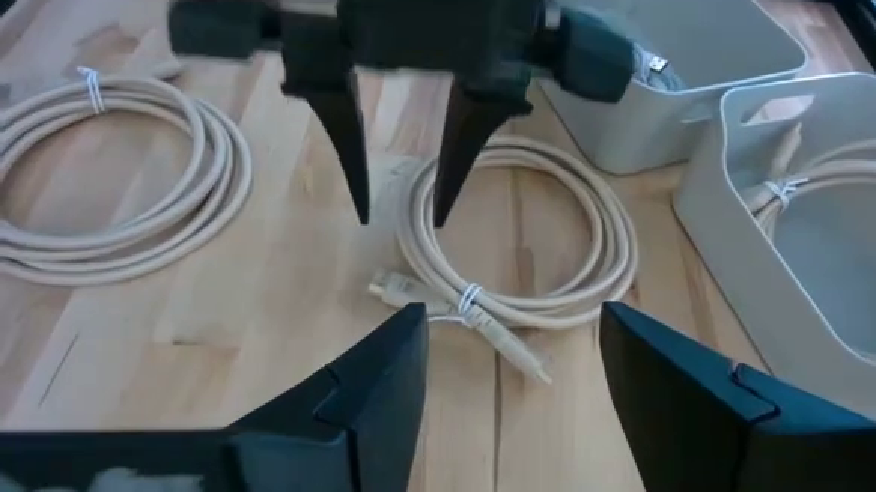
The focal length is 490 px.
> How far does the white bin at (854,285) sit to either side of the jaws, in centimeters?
right by 22.9 cm
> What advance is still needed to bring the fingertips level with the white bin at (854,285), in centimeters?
approx. 18.6 cm
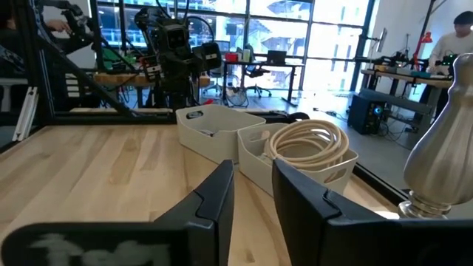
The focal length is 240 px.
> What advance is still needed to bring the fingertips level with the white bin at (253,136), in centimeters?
approx. 37.3 cm
